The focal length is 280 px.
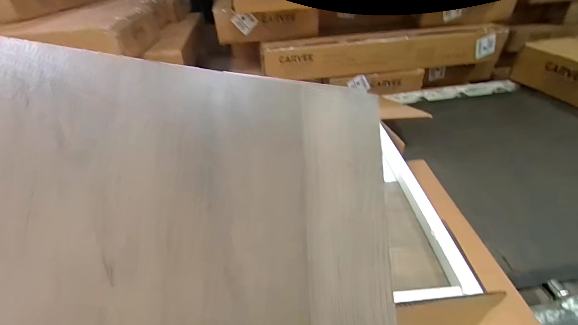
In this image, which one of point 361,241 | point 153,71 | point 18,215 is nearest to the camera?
point 18,215

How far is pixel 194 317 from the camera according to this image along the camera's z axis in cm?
17.3

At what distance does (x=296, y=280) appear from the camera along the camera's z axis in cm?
20.5

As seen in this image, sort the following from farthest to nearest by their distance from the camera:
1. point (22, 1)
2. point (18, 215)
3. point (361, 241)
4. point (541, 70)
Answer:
point (22, 1) → point (541, 70) → point (361, 241) → point (18, 215)

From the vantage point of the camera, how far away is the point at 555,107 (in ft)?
4.006

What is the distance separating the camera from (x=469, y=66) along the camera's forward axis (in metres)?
1.888

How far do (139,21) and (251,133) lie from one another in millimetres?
1871

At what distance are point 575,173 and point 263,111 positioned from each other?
133.7 cm

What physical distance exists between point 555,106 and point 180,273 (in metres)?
1.660

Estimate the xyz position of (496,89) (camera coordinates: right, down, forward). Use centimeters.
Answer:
(106.7, -37.7, 142.5)

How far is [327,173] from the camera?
0.226 metres

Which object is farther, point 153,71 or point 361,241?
point 361,241

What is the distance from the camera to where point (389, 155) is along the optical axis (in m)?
0.703

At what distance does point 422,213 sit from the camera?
53.0 cm

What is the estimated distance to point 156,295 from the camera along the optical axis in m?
0.164

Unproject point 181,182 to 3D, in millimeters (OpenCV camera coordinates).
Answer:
(-70, 13, 179)

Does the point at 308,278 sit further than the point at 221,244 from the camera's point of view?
Yes

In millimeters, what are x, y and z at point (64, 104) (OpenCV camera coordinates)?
(-125, -32, 154)

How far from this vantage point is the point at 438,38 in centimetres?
156.7

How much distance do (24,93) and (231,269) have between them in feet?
0.505

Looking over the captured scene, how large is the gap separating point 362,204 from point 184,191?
5.71 inches

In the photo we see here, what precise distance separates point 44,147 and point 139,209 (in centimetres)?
5.7
